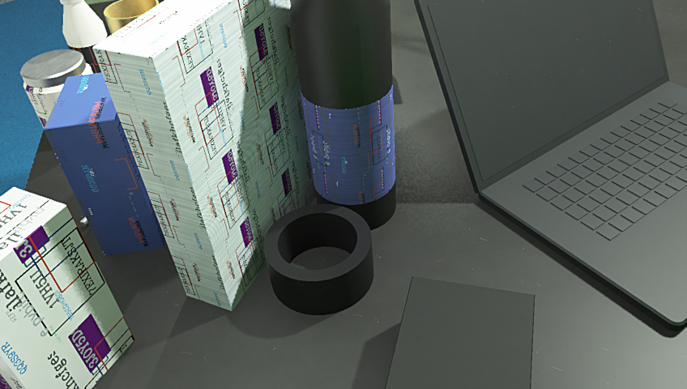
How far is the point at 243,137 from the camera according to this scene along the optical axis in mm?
521

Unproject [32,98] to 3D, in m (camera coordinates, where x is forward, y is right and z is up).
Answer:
(0.768, -0.399, 0.123)

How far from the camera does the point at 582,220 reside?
608mm

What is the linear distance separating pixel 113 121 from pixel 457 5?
36.0 cm

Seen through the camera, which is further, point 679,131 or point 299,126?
point 679,131

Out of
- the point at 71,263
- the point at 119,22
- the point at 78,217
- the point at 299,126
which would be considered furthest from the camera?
the point at 119,22

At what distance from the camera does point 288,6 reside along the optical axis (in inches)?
21.26

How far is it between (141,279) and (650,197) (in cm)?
53.4

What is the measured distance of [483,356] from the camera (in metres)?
0.449

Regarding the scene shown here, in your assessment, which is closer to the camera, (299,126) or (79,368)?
(79,368)

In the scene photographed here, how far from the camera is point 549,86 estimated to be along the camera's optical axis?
0.692 m

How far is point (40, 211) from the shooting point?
44.2 centimetres

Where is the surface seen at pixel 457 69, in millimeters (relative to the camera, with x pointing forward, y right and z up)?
(628, 119, 131)

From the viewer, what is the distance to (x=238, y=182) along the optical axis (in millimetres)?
530

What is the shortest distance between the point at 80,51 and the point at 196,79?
0.454 m

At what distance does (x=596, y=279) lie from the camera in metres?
0.562

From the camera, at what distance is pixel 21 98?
2.503 meters

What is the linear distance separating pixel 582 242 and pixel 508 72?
0.667 feet

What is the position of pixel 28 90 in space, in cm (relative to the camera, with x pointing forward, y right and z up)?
(76.2, -40.0, 13.2)

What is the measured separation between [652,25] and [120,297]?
0.717 metres

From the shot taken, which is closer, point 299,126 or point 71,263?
point 71,263

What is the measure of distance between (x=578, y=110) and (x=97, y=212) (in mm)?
554

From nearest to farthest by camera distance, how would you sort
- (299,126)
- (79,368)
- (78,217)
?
(79,368) → (299,126) → (78,217)
